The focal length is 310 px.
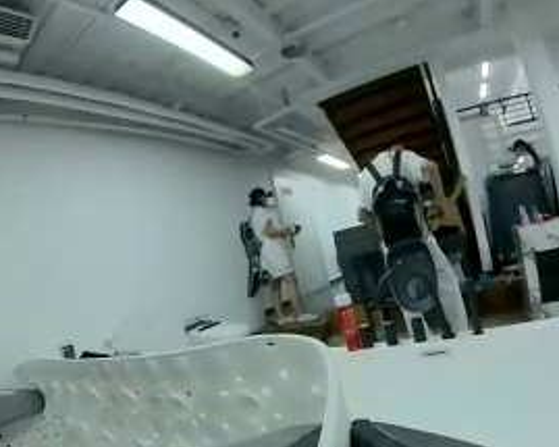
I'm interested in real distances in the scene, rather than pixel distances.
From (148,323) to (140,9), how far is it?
228.3cm

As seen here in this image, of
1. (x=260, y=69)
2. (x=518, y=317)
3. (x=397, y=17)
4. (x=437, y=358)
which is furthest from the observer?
(x=260, y=69)

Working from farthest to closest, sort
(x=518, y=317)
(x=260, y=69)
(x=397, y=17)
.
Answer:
(x=260, y=69) → (x=397, y=17) → (x=518, y=317)

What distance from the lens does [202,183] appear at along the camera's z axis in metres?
3.61

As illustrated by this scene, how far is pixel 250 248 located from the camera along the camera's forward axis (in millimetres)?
3566

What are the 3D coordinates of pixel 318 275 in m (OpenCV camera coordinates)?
(0.634, 0.854, 5.123)

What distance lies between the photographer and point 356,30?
2.60m

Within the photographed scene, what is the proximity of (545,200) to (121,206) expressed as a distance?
12.434 feet

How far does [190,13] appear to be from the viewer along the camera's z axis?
212.9 centimetres

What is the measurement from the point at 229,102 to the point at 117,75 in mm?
1249

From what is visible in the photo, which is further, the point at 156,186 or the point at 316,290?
the point at 316,290

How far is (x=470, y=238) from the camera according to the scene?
255.1cm

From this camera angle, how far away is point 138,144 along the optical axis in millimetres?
3038

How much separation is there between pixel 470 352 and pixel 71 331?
2.53 metres

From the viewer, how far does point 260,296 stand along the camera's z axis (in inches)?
153.20

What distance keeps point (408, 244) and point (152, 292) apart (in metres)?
2.20

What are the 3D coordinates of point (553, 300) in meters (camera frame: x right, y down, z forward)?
(1.965, 0.524, 1.675)

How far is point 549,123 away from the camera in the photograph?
2.00m

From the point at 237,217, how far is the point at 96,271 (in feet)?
6.04

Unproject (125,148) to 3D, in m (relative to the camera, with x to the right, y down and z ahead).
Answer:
(-1.437, -0.702, 2.918)

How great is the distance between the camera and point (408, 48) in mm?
2761

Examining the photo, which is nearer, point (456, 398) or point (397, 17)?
point (456, 398)

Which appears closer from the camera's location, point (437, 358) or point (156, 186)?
point (437, 358)
